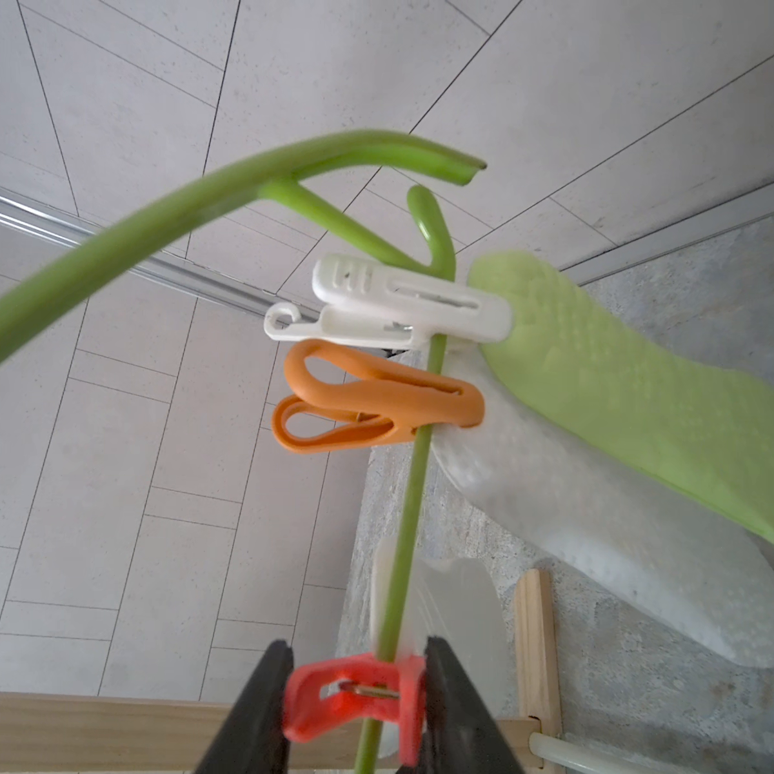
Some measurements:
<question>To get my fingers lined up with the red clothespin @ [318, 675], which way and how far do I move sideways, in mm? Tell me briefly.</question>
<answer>Roughly 7 millimetres left.</answer>
